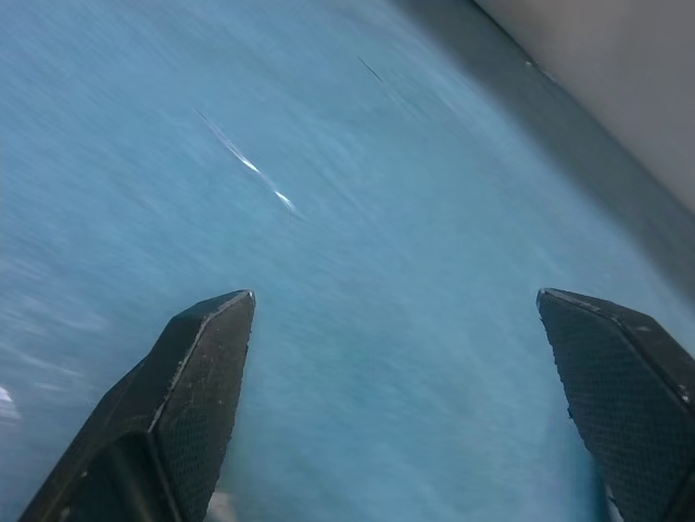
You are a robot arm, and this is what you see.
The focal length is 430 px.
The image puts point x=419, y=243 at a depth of 195mm.
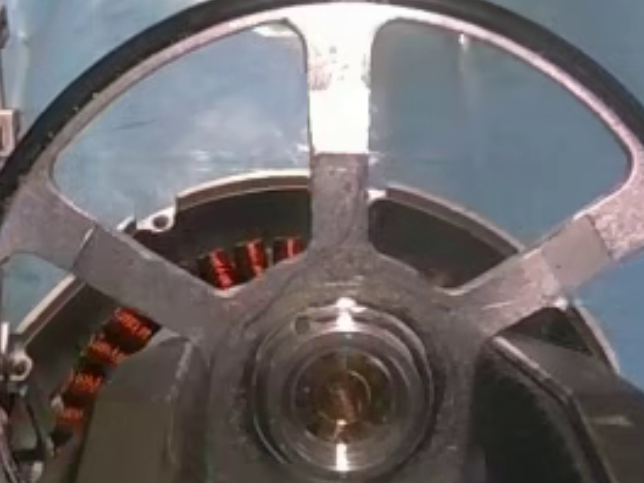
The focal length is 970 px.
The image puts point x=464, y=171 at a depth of 221mm.
